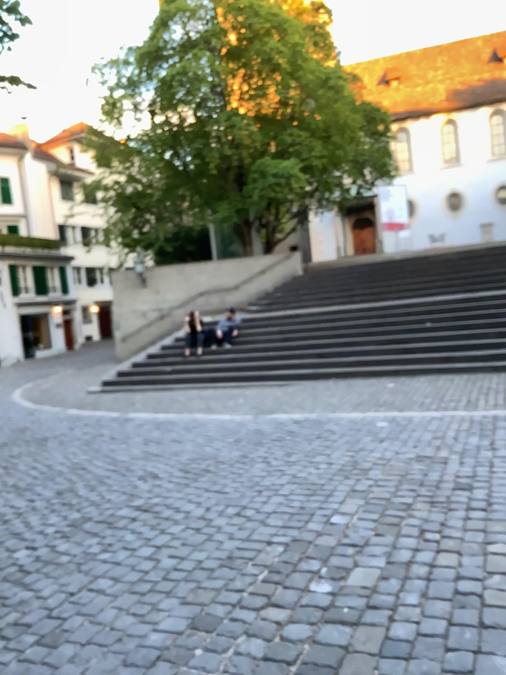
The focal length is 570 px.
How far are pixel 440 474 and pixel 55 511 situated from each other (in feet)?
9.90

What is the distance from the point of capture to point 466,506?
12.1 feet

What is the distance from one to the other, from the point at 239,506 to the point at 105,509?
1.08 meters

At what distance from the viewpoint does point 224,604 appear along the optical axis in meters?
2.76

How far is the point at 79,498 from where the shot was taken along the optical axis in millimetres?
4742

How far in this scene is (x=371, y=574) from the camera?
9.48 ft

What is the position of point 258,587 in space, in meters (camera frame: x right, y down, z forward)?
(0.03, 1.31, 2.89)

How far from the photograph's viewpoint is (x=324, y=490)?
430 cm

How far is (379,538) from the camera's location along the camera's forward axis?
3.33 m

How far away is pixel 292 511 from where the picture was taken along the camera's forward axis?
391 cm

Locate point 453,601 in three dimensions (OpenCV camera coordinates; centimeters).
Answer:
(91, 122, 257)

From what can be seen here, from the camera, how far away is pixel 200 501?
4348 mm

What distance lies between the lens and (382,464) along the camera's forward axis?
4.82m

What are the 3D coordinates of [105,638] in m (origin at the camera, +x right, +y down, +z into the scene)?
(-0.66, 1.40, 2.58)
